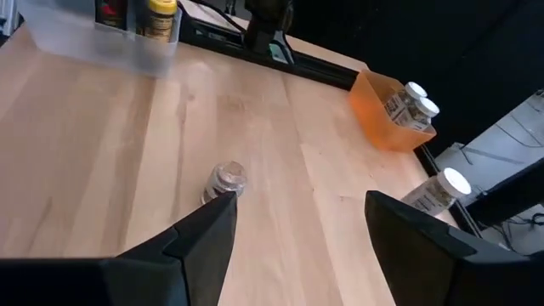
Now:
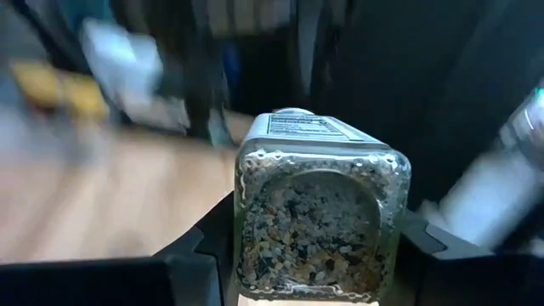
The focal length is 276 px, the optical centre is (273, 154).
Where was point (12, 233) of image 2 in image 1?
[113, 155]
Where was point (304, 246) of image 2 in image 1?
moved
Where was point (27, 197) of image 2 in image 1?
[114, 119]
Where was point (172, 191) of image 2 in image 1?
[240, 117]
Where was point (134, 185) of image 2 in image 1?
[204, 110]
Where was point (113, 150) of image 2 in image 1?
[176, 70]
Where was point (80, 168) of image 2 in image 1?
[151, 90]
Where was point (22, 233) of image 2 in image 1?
[121, 155]
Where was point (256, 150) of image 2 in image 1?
moved
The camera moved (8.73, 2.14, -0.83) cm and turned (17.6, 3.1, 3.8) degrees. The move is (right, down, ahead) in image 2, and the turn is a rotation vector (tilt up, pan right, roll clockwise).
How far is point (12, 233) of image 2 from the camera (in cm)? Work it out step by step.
Match in image 1: (113, 155)
Lens distortion: small
Corrected for the turn = (113, 155) rotated by (-17.6, -3.1, -3.8) degrees = (86, 257)
Disparity in x = 86 - 12 = 74 px
Pixels from centre = 86 - 273 = -187 px
Depth = (focal length * move right - pixels from centre * move ahead) / disparity = (276 * 8.73 - (-187) * (-0.83)) / 74 = (2409.48 - 155.21) / 74 = 2254.27 / 74 = 30.5 cm
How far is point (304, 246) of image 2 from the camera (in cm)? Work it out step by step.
Match in image 1: it moved, so can't triangulate
Estimated depth ≈ 6.9 cm
